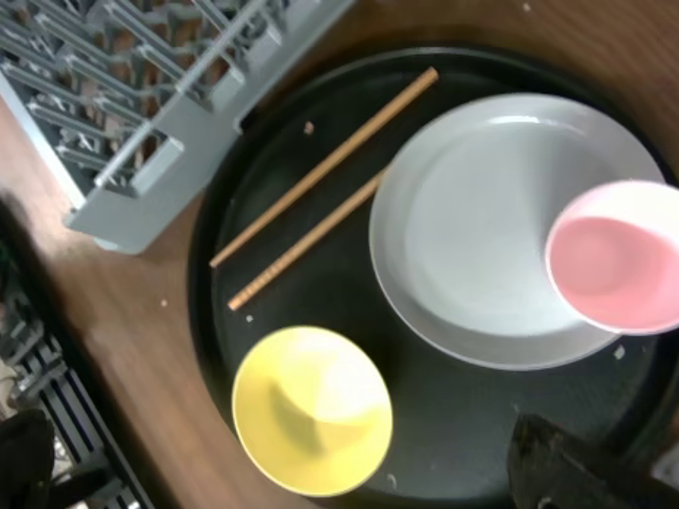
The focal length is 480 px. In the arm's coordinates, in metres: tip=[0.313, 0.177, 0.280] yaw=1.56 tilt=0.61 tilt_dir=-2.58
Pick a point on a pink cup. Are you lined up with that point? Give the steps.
Pink cup: pixel (635, 244)
Where the gripper would land if it went straight down: (412, 336)
Gap right in the image ≈ 0.128 m
Gap up in the image ≈ 0.060 m
Image right, in the arm's axes = (cos(yaw), sin(yaw)) = (cos(1.56), sin(1.56)) = (0.011, 1.000)
Image up, in the arm's axes = (-sin(yaw), cos(yaw)) = (-1.000, 0.011)
Move = gap right * image right + gap up * image up = 0.128 * (0.011, 1.000) + 0.060 * (-1.000, 0.011) = (-0.059, 0.129) m
Target = tip + move = (0.313, 0.177) + (-0.059, 0.129) = (0.254, 0.306) m
Length of the move = sqrt((-0.059)^2 + 0.129^2) = 0.142 m
Lined up (within 0.02 m)? 0.142 >= 0.02, so no
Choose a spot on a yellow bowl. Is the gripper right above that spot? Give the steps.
Yellow bowl: pixel (313, 409)
Where the gripper would land if it went straight down: (412, 336)
Gap right in the image ≈ -0.077 m
Gap up in the image ≈ -0.063 m
Image right, in the arm's axes = (cos(yaw), sin(yaw)) = (cos(1.56), sin(1.56)) = (0.011, 1.000)
Image up, in the arm's axes = (-sin(yaw), cos(yaw)) = (-1.000, 0.011)
Move = gap right * image right + gap up * image up = -0.077 * (0.011, 1.000) + (-0.063) * (-1.000, 0.011) = (0.062, -0.078) m
Target = tip + move = (0.313, 0.177) + (0.062, -0.078) = (0.375, 0.099) m
Length of the move = sqrt(0.062^2 + (-0.078)^2) = 0.100 m
Lined up (within 0.02 m)? 0.100 >= 0.02, so no
